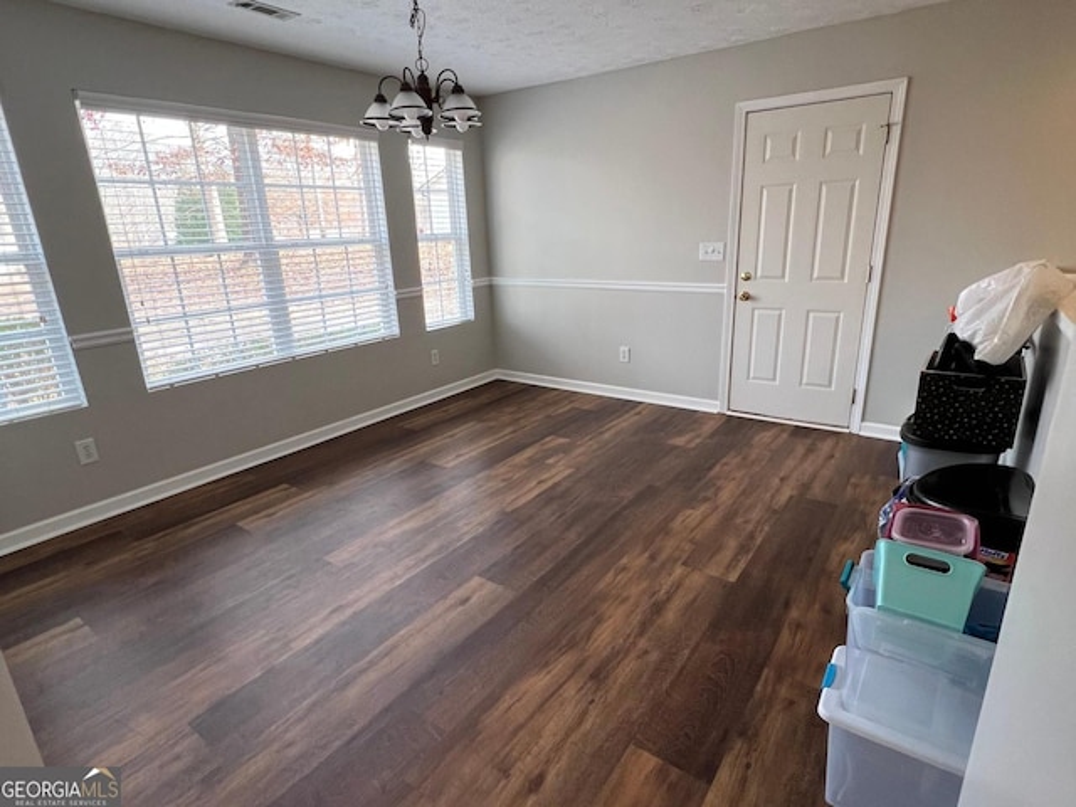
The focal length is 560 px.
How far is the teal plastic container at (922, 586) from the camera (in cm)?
127.1
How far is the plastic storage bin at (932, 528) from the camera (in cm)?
148.5
